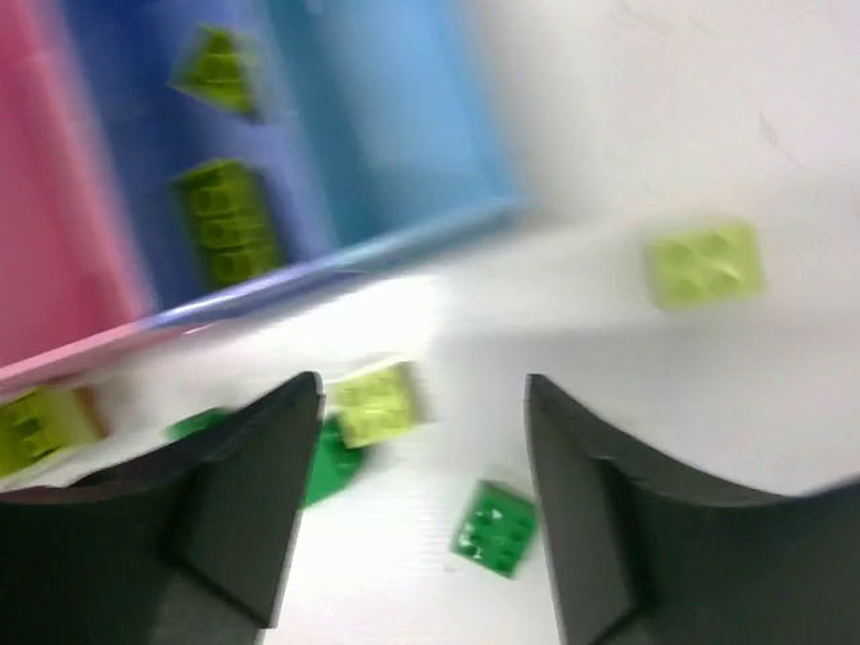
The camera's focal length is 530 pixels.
[request] Were the photo printed and hung upside down on a wall, which of the square lime brick at <378, 402> or the lime-green studded plastic brick at <712, 265> would be seen nearer the ceiling? Answer in JSON.
[reply] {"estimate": "the square lime brick"}
[request] Poking the lime-green studded plastic brick at <712, 265> so it moves toward the image's vertical centre line: left or right side? Answer in JSON.
[reply] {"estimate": "right"}
